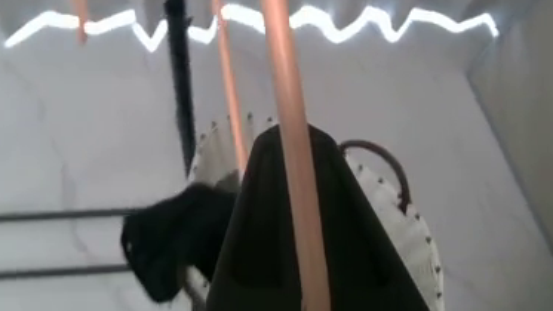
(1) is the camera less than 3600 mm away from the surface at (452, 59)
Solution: Yes.
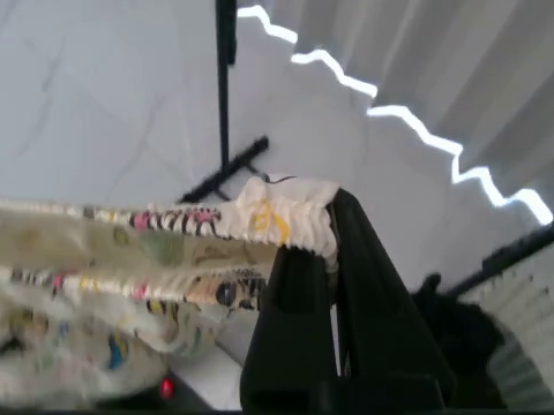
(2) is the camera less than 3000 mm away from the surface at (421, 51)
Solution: Yes.
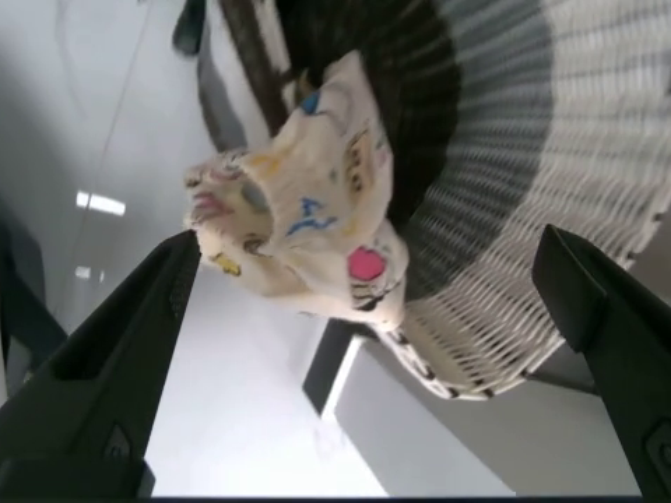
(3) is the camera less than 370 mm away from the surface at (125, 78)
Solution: No.
